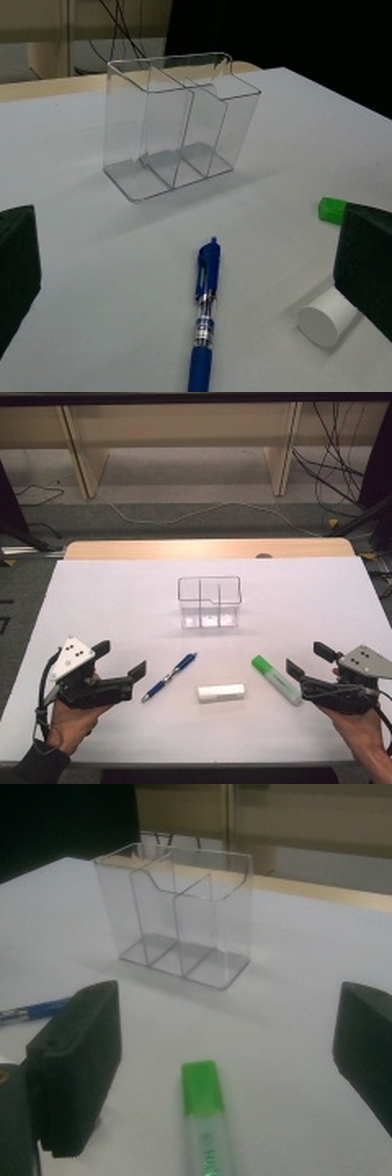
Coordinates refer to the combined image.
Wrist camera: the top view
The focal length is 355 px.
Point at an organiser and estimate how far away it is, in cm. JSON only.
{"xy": [178, 123], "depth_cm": 27.4}
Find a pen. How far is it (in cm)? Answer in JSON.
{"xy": [205, 314], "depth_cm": 22.1}
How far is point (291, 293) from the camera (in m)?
0.25
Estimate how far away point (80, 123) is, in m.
0.40
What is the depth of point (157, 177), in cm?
30.0
